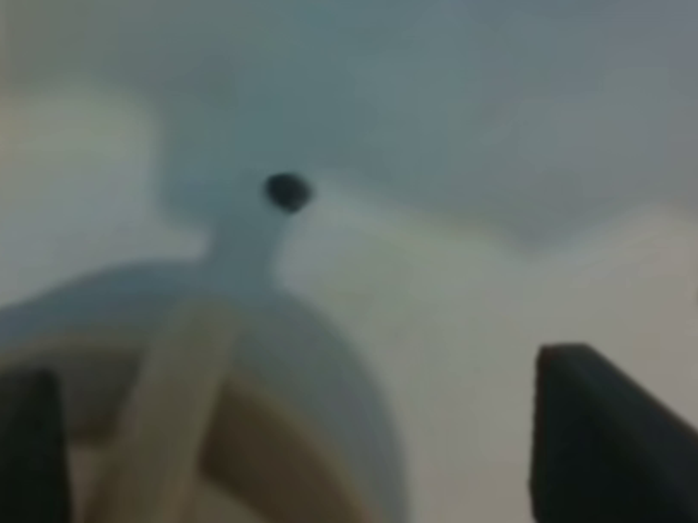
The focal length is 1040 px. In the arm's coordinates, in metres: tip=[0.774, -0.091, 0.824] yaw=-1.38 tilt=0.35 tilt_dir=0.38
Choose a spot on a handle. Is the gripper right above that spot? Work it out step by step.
Handle: at (172, 405)
Going straight down, the gripper lands at: (279, 296)
Gap right in the picture ~ -0.017 m
Gap up in the picture ~ -0.015 m
Picture right, in the arm's axes = (cos(yaw), sin(yaw)) = (cos(-1.38), sin(-1.38)) = (0.190, -0.982)
Picture up, in the arm's axes = (-sin(yaw), cos(yaw)) = (0.982, 0.190)
Move = gap right * picture right + gap up * picture up = -0.017 * (0.190, -0.982) + (-0.015) * (0.982, 0.190) = (-0.018, 0.014) m
Goal = tip + move = (0.774, -0.091) + (-0.018, 0.014) = (0.756, -0.077) m
Distance to move = sqrt((-0.018)**2 + 0.014**2) = 0.023 m
Lined up (within 0.02 m)? 0.023 >= 0.02, so no
